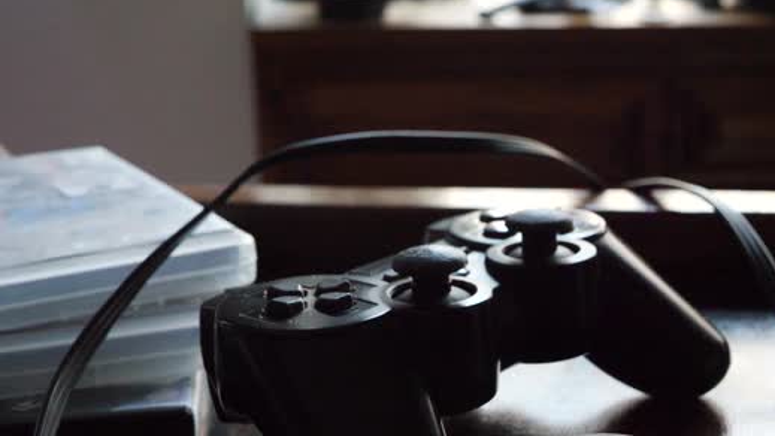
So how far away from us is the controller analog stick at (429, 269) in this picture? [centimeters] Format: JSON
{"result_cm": 46.2}
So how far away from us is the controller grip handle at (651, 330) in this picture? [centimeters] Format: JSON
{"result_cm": 51.7}
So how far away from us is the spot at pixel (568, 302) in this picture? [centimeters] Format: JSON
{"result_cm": 50.1}
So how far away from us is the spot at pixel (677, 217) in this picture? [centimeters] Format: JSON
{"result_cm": 60.6}
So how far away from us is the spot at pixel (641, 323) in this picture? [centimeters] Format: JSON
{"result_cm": 51.8}
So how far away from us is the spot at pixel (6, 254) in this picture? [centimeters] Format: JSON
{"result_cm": 51.6}
